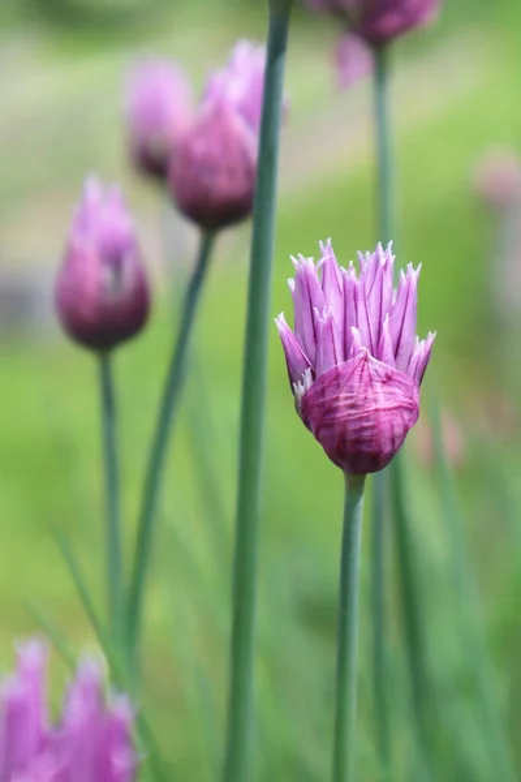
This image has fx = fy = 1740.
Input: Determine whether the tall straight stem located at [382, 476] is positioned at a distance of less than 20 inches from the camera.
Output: yes
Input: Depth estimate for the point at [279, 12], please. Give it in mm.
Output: approximately 147 millimeters
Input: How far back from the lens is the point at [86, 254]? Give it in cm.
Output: approximately 20.8 centimeters
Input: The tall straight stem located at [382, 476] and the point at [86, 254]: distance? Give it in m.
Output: approximately 0.045 meters
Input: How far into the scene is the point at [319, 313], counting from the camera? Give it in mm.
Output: approximately 141 millimeters
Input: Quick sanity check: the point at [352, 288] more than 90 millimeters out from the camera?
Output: yes
